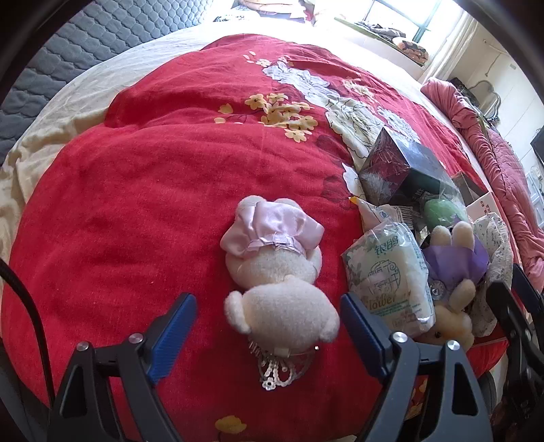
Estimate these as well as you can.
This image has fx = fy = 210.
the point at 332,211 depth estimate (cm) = 16.7
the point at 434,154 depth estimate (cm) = 16.8
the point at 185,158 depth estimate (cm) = 14.6
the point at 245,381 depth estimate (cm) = 9.8
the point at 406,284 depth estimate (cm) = 10.2
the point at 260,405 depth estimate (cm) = 9.3
